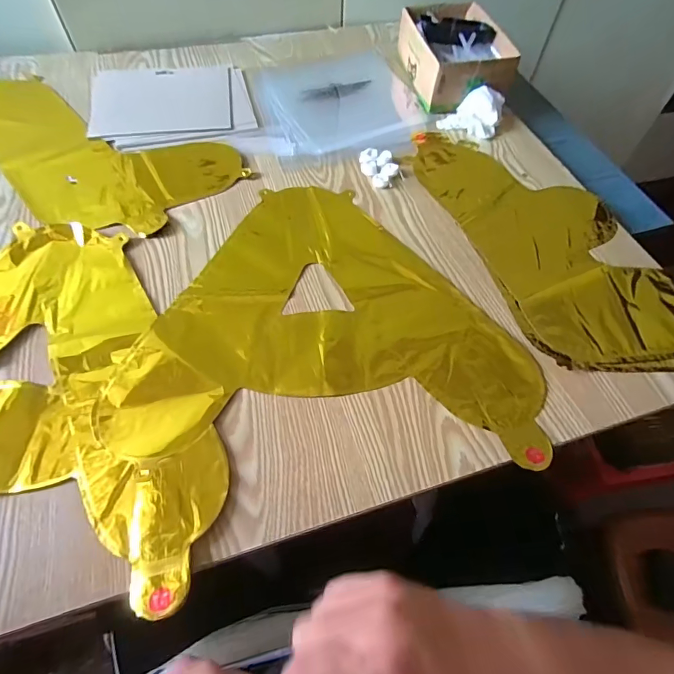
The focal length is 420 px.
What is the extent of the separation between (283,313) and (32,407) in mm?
237

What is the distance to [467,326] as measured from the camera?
0.43 metres

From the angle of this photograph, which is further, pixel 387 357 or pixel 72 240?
pixel 72 240

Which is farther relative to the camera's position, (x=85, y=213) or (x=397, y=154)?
(x=397, y=154)

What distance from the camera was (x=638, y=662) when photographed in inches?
10.01

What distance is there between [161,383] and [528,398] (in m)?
0.34

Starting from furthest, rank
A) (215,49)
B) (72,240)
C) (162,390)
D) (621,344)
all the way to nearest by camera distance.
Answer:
(215,49) > (72,240) > (621,344) > (162,390)

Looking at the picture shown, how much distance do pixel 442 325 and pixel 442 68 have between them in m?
0.40

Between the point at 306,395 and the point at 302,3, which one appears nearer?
the point at 306,395

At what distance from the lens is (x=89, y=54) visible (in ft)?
2.31

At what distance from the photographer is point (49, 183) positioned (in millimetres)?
528

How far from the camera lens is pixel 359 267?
0.47 metres

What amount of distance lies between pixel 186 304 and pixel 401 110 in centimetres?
46.3

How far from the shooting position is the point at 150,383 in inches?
15.25

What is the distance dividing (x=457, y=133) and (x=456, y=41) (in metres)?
0.15

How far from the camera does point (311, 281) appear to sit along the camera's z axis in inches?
18.22

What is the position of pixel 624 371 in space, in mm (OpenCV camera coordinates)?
(277, 33, 409)

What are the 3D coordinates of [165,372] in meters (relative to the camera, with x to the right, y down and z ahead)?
(-0.159, 0.033, 0.394)

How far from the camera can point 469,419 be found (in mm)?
379

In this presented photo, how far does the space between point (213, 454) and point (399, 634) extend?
8.21 inches

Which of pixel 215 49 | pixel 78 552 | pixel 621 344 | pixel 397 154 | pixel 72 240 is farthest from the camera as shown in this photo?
pixel 215 49

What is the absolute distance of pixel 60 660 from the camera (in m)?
0.66

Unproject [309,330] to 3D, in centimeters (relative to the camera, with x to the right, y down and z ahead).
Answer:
(-2.8, -0.6, 42.6)
